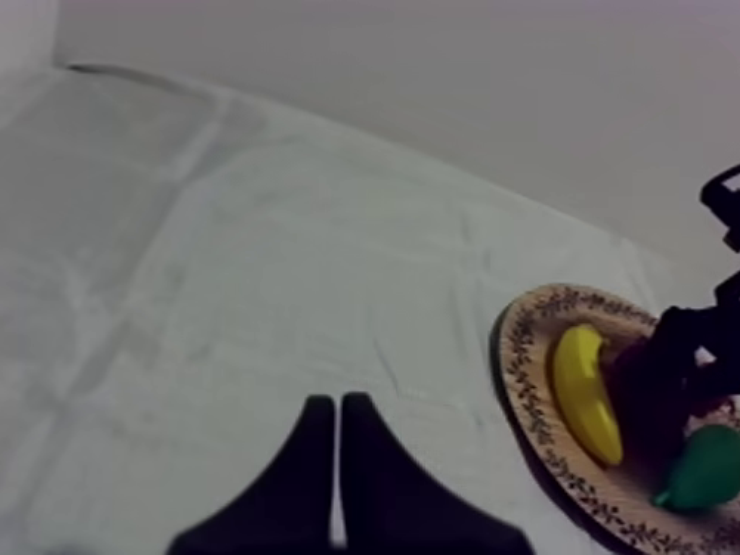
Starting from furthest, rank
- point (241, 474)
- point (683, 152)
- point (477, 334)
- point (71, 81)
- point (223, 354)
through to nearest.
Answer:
point (683, 152) → point (71, 81) → point (477, 334) → point (223, 354) → point (241, 474)

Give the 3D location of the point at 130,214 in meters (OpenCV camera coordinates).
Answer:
(-0.196, -0.052, 0.439)

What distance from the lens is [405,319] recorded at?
1.486 ft

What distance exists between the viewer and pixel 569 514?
34.7cm

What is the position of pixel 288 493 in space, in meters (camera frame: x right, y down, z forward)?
(-0.011, 0.032, 0.079)

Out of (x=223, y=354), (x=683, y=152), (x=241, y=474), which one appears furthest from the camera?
(x=683, y=152)

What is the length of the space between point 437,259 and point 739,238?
10.71 inches

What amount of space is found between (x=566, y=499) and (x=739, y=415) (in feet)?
0.992

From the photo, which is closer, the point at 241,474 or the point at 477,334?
the point at 241,474

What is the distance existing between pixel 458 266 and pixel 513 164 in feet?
0.683

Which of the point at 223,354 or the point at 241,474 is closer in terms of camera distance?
the point at 241,474

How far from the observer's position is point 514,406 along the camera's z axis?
15.92 inches

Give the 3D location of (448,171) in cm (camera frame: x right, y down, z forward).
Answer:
(9.3, -12.5, 66.8)

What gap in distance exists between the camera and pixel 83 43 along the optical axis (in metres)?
0.594

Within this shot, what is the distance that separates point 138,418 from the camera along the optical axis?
1.006 ft

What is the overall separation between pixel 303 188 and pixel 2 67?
0.376 m

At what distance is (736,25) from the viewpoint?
1.766ft

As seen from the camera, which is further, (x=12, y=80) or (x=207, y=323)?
(x=12, y=80)

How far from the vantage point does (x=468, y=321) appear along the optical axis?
47.8cm

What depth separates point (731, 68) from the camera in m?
0.569

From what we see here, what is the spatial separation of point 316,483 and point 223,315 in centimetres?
32.2

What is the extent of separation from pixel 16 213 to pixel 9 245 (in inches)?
1.64

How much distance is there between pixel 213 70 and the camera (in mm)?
628
